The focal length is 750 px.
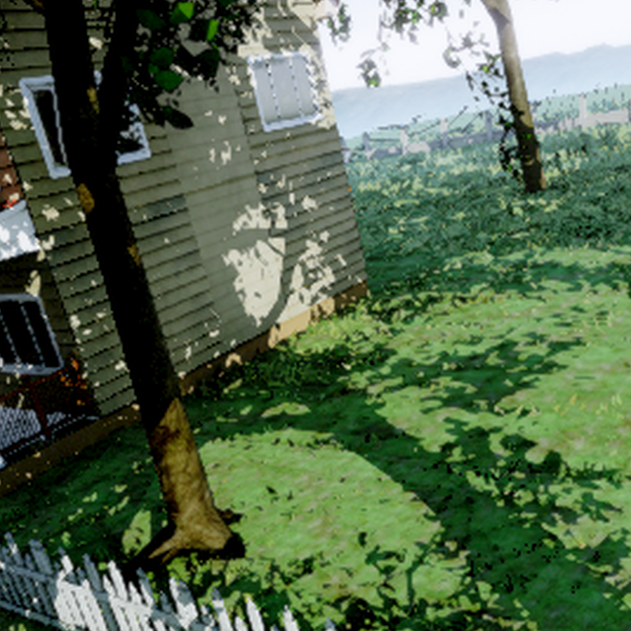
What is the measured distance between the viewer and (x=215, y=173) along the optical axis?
14625 millimetres

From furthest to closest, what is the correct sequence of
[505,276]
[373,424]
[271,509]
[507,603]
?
[505,276], [373,424], [271,509], [507,603]

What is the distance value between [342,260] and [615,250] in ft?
21.0

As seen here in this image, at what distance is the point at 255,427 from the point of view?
11626 mm

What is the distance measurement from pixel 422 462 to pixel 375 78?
5099 millimetres

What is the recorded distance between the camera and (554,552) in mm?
6793

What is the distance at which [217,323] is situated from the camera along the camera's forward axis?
1454cm

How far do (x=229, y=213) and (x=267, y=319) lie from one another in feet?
7.36

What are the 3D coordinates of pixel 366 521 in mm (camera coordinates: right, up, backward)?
(586, -2298, -8108)

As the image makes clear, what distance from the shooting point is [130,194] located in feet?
43.0

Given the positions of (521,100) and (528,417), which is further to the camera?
(521,100)

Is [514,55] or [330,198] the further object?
[514,55]

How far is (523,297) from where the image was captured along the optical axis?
15297 mm

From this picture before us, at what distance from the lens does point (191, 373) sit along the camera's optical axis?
14028 millimetres

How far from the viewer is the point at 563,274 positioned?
16.4 metres

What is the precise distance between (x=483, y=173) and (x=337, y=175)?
18.8m

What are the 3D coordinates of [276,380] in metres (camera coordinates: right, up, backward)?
(-0.64, -1.22, -13.61)

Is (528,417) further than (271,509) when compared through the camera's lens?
Yes

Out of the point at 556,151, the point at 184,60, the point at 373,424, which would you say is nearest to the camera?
the point at 184,60

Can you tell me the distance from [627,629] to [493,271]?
42.5 feet

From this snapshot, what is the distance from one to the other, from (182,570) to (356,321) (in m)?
8.95

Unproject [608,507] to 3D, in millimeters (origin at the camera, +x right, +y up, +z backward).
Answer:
(3002, -1958, -7277)

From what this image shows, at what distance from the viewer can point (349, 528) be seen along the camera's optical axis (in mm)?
8059
